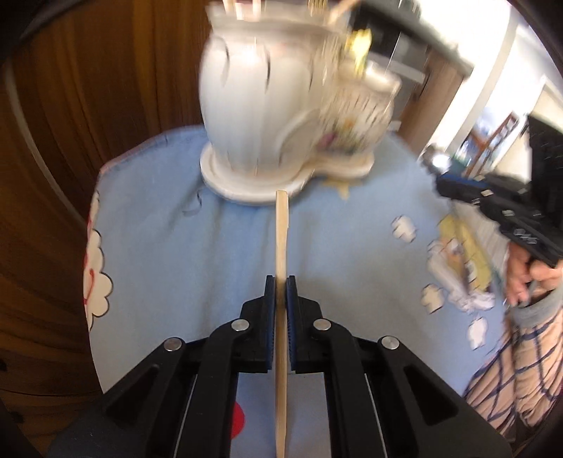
Question: Measured from the camera, is the spot at column 149, row 258 farther than the spot at column 366, row 196? Reply YES or NO.
Answer: NO

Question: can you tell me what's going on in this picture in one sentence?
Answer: a black gripper is holding a thin pale wooden stick over a blue flowery tablecloth with a white container on it, while a hand holds another black device off to the right.

Question: Determine whether the ceramic utensil holder at pixel column 266, row 117 or the spot at column 219, row 277 is closer to the camera.
Answer: ceramic utensil holder at pixel column 266, row 117

Question: I'm trying to tell which is farther from the camera, the blue cloth-covered table at pixel column 182, row 253 or the spot at column 427, row 274.
Answer: spot at column 427, row 274

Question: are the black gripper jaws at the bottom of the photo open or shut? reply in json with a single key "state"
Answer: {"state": "shut"}

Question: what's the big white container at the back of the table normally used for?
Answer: it's used for holding utensils or other long, thin things upright.

Question: Camera-to-wooden stick at pixel column 281, row 243 range? Use cm. Digits only.
Answer: 13.0

